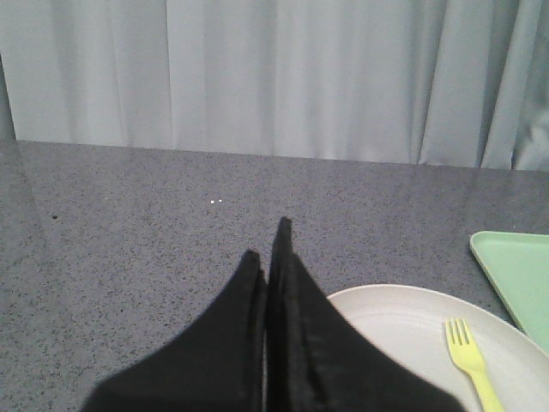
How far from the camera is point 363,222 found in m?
0.570

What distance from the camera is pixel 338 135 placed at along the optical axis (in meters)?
0.745

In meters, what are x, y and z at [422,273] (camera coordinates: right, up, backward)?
(0.166, -0.097, -0.476)

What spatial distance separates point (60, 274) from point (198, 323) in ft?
1.431

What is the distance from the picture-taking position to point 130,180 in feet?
2.137

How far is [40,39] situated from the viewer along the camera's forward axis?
686 mm

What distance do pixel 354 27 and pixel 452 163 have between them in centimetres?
29.8

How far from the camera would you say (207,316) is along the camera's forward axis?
0.262 feet

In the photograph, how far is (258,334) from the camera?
0.282 feet

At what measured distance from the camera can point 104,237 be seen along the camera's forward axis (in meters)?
0.514

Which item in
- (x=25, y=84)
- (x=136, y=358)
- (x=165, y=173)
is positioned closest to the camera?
(x=136, y=358)

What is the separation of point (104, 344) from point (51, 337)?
0.049 m

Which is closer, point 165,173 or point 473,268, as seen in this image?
point 473,268

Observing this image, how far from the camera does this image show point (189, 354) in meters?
0.066

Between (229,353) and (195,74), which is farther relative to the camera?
(195,74)

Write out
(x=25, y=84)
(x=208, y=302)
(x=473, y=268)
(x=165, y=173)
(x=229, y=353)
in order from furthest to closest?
(x=25, y=84), (x=165, y=173), (x=473, y=268), (x=208, y=302), (x=229, y=353)

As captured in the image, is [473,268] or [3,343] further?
[473,268]

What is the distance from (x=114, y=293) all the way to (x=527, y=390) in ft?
1.244

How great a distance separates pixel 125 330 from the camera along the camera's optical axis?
38.6cm

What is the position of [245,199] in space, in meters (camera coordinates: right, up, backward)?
(-0.043, -0.018, -0.612)

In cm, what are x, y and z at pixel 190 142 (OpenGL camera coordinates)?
(-15.3, 8.1, -76.1)

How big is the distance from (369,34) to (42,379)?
60.9cm

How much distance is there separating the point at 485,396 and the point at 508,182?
1.537ft
